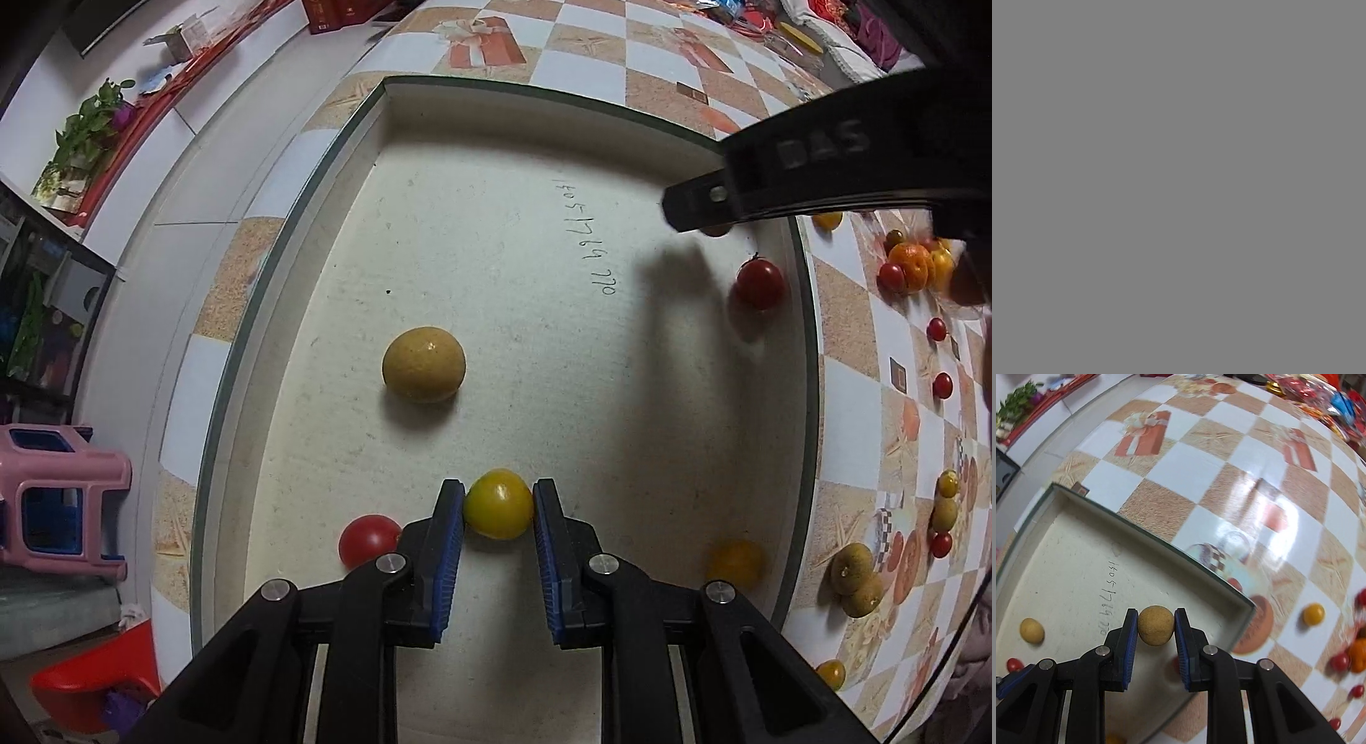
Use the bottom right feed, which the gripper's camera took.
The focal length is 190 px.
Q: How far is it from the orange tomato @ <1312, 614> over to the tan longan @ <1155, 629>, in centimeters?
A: I get 13.2 cm.
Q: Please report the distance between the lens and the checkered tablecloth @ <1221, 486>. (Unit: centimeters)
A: Roughly 17.5 cm.
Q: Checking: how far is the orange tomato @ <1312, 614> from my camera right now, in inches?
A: I'd say 5.1 in.
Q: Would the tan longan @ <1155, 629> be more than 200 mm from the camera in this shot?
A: No.
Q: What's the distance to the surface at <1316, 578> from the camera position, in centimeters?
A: The camera is 15.1 cm from the surface at <1316, 578>.
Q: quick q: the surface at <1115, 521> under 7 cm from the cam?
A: No.
